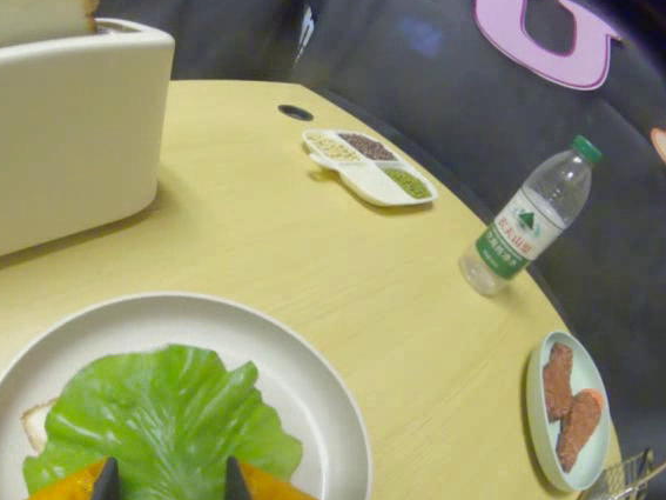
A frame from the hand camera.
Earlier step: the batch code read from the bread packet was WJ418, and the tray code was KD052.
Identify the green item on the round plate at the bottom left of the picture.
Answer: It is a leaf of lettuce.
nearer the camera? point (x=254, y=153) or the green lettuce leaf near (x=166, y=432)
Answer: the green lettuce leaf near (x=166, y=432)
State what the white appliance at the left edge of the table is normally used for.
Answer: It is normally used for toasting slices of bread.
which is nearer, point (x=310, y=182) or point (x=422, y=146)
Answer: point (x=310, y=182)
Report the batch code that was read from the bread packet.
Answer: The batch code read from the bread packet was WJ418.
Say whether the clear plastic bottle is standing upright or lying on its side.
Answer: Standing upright
